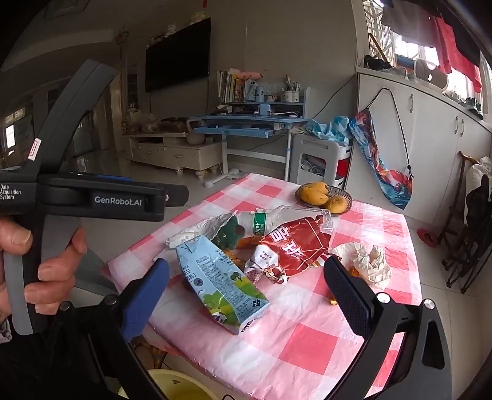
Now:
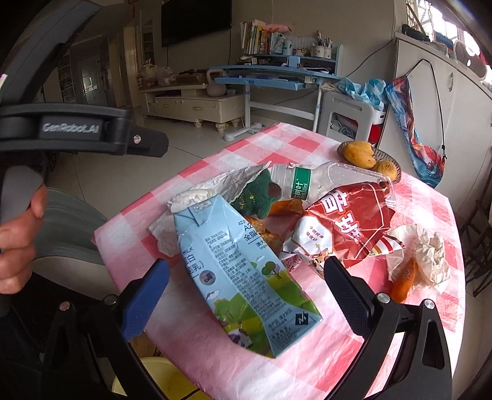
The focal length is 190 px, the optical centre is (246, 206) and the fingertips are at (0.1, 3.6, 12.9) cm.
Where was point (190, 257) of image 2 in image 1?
[187, 270]
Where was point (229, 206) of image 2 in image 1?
[210, 241]
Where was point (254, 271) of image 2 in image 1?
[226, 278]
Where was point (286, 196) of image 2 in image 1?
[250, 234]
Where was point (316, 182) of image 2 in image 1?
[269, 222]
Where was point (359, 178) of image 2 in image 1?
[301, 215]
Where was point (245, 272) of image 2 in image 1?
[221, 279]
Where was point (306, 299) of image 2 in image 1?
[258, 292]
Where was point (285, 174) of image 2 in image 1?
[249, 218]
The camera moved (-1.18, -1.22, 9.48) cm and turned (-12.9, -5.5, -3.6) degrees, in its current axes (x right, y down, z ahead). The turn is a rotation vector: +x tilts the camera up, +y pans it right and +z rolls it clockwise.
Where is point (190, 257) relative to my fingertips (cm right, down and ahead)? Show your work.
In image 1: (187, 270)
Lens distortion: too large to triangulate
Depth by eye ≈ 12.3 cm
Right of the camera ≈ -3.8 cm
Down from the camera ≈ 3.5 cm
From the fingertips = (right, down, depth) - fingertips = (-3.8, 3.5, 12.3) - (0.1, 3.6, 12.9) = (-3.9, -0.1, -0.6) cm
Would closing now pinch that exact spot? maybe
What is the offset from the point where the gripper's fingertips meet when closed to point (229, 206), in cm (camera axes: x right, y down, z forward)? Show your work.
In image 1: (210, 241)
Lens distortion: too large to triangulate
Depth by eye ≈ 15.0 cm
Right of the camera = (x - centre x) × depth / focal length = (229 - 246) × 15.0 / 190 = -1.3 cm
Down from the camera = (y - centre y) × depth / focal length = (206 - 206) × 15.0 / 190 = 0.0 cm
From the fingertips = (right, down, depth) - fingertips = (-1.3, 0.0, 15.0) - (0.1, 3.6, 12.9) = (-1.4, -3.6, 2.1) cm
Would closing now pinch that exact spot? no
